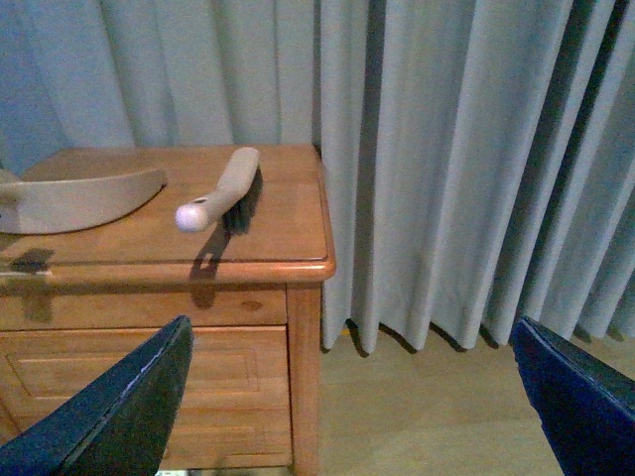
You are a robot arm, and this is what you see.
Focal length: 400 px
how far left-right is the brush at pixel (223,189) relative to the hand
I need it in centimetres.
left: 10.2 centimetres
What's the approach-axis offset to the brush at pixel (223,189) from the fingertips, in centimetres?
approx. 29.2 centimetres
